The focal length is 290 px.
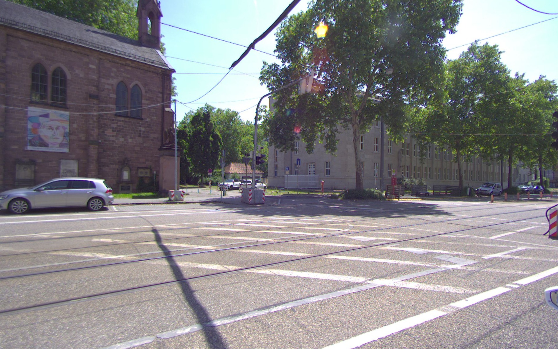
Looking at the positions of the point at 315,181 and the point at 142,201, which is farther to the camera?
the point at 315,181

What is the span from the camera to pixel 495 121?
102ft

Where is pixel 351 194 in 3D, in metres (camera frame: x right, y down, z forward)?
(5.91, 1.46, 23.93)

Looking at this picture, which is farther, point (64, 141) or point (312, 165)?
point (312, 165)

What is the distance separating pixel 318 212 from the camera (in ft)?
42.0

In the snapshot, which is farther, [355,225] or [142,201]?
[142,201]

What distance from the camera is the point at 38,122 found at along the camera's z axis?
17.6 m

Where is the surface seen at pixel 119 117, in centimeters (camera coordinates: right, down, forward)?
(-1162, -412, 2058)

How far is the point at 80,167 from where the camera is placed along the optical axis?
1907 cm

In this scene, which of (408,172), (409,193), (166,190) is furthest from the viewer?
(408,172)

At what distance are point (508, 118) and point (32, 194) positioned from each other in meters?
42.9

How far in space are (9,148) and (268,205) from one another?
15.5 meters

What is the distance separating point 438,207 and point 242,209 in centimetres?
1068

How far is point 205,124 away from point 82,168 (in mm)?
34928

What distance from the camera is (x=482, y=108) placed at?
31903 mm

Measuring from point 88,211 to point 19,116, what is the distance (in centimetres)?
941

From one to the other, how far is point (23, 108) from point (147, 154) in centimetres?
744

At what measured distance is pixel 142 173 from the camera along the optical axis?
70.9 ft

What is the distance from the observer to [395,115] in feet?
82.2

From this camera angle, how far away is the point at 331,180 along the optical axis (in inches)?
1560

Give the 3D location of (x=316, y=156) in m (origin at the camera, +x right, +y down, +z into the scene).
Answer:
(5.22, -2.88, 42.30)

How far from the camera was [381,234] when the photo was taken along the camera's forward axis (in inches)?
310

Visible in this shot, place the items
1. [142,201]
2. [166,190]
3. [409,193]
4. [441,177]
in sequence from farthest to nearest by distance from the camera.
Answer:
1. [441,177]
2. [409,193]
3. [166,190]
4. [142,201]
